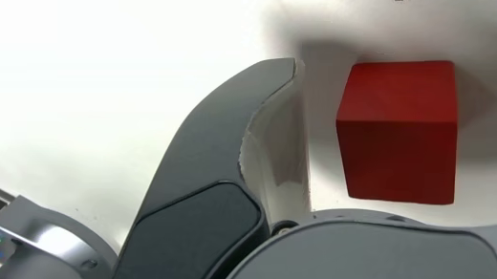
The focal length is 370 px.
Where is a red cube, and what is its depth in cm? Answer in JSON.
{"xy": [398, 130], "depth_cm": 11.9}
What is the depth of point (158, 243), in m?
0.065
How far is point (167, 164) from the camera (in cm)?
8.0
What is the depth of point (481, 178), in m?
0.178
